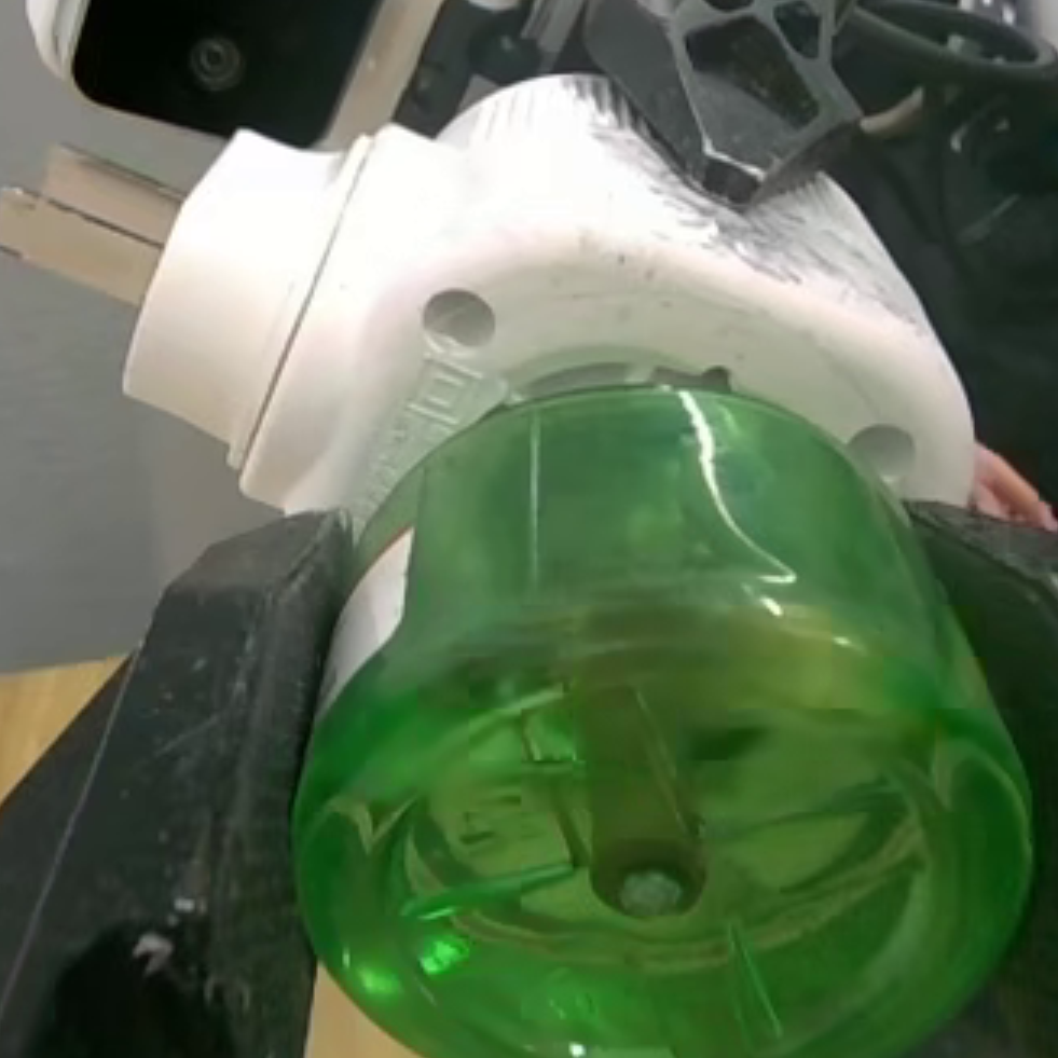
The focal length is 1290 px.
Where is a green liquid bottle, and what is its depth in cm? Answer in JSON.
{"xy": [668, 804], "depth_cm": 7.3}
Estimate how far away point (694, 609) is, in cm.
6.8
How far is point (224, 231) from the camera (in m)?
0.11
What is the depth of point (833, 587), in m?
0.07
